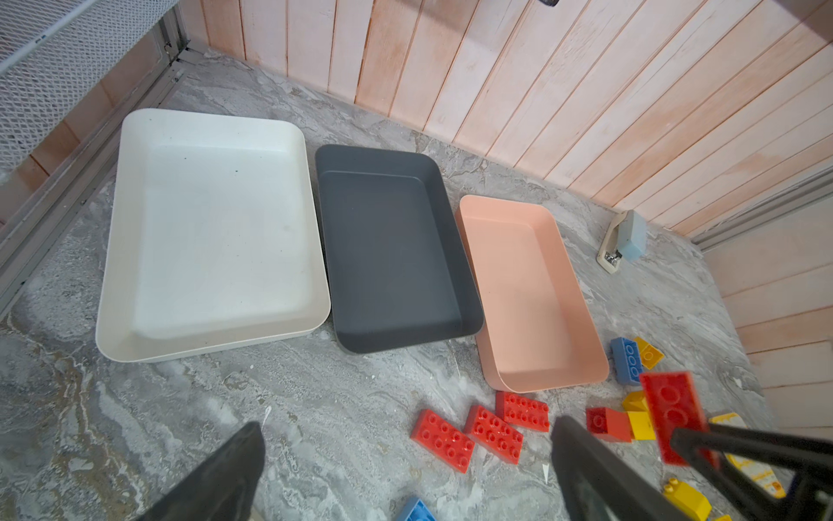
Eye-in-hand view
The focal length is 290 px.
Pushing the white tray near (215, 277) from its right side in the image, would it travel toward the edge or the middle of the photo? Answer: The edge.
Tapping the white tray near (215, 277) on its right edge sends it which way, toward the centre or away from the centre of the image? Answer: Away from the centre.
